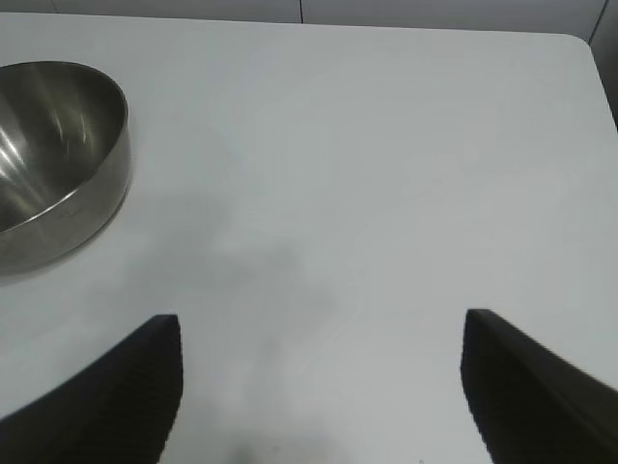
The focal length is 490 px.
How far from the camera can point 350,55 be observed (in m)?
0.581

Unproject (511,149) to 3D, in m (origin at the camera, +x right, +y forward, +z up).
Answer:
(0.187, 0.469, 0.068)

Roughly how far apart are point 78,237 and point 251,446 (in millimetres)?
199

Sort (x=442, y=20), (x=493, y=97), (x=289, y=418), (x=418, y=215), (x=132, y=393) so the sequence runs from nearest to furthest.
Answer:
(x=132, y=393), (x=289, y=418), (x=418, y=215), (x=493, y=97), (x=442, y=20)

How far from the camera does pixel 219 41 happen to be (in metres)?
0.604

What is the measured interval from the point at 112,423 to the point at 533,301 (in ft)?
1.109

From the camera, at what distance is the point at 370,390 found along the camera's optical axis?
317 millimetres

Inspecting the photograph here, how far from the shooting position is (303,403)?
0.311 meters

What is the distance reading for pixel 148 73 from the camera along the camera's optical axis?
0.556m

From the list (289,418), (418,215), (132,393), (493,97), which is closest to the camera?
(132,393)

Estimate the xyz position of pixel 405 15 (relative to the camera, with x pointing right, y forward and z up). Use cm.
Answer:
(12.0, 64.7, 26.6)

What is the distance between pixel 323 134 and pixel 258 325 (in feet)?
0.708

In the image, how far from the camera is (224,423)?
0.994ft

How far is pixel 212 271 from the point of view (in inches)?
14.87

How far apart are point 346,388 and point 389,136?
0.257 meters

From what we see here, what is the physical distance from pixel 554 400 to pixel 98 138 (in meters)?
0.439

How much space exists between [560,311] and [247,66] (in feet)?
1.337

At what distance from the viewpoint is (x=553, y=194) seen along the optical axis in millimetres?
430

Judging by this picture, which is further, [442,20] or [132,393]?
[442,20]

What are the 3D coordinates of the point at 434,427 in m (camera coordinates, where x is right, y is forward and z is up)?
(0.074, 0.302, -0.125)

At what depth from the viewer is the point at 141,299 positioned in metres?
0.362

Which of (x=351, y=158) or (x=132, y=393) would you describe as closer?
(x=132, y=393)
